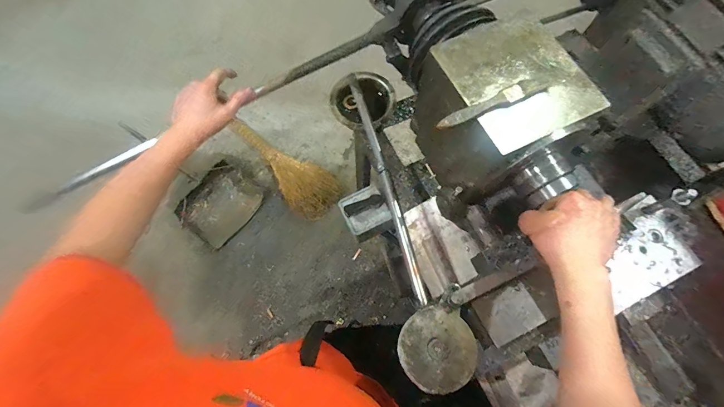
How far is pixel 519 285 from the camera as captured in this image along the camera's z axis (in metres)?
0.470

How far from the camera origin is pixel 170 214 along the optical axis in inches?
53.70

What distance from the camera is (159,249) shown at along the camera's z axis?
134.8 cm

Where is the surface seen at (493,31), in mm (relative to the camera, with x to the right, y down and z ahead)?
(173, -227, 450)

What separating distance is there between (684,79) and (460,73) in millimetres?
361

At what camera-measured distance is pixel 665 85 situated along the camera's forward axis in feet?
1.686

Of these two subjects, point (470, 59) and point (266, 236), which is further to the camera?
point (266, 236)

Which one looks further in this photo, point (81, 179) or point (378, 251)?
point (378, 251)

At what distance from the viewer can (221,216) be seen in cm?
143.2

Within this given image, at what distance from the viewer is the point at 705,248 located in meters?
0.590

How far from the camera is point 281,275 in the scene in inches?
53.89

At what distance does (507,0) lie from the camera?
5.692 feet

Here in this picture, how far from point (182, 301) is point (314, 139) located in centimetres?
87.3

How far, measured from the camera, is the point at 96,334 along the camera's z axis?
24.4 centimetres

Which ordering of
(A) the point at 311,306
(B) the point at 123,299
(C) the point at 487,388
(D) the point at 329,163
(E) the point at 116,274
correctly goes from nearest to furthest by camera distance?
(B) the point at 123,299, (E) the point at 116,274, (C) the point at 487,388, (A) the point at 311,306, (D) the point at 329,163

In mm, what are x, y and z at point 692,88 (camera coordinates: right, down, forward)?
(489, -171, 504)

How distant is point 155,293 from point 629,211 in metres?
1.472

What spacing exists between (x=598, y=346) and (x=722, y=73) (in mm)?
464

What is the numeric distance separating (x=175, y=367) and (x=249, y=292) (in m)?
1.151

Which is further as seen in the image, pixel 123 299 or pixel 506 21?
pixel 506 21

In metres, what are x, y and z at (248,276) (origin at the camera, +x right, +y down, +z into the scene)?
(-0.456, 0.293, 1.372)

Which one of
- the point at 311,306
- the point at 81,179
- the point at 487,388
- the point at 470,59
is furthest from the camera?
the point at 311,306

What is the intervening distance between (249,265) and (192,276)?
0.218m
